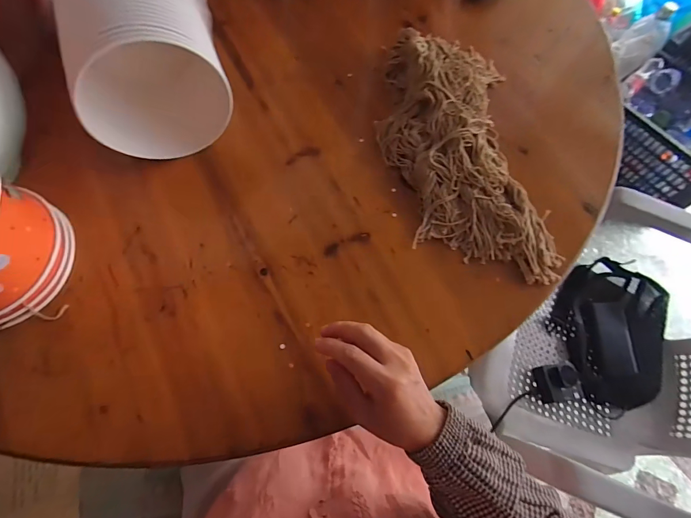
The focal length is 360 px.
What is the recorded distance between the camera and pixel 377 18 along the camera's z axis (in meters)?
0.625

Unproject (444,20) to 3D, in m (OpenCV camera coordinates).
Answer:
(0.188, -0.451, 0.678)

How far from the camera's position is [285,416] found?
37.3cm

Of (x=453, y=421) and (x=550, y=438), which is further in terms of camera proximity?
(x=550, y=438)

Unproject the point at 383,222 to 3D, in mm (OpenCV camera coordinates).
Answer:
(49, -47, 463)

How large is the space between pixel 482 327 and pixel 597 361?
0.547m

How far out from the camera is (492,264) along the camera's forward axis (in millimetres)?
440

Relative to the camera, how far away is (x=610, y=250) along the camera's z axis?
1.305 metres

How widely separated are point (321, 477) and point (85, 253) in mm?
386

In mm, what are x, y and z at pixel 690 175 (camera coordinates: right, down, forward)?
(1057, -257, 1100)

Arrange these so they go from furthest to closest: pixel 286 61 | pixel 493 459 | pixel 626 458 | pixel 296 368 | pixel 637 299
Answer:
1. pixel 637 299
2. pixel 626 458
3. pixel 286 61
4. pixel 296 368
5. pixel 493 459

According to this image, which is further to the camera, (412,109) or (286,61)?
(286,61)

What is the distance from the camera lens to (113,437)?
0.354m

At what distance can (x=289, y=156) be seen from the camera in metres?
0.492

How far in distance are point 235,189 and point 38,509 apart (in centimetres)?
94.9

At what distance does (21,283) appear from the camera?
14.66 inches

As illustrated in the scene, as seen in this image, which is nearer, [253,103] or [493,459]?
[493,459]

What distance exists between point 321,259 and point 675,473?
1.285 meters

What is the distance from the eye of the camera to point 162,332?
0.398 meters

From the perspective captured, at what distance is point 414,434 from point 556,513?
14.5cm

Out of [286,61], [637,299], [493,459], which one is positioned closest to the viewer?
[493,459]

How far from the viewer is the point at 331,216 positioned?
18.17 inches

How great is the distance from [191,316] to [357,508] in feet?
0.871
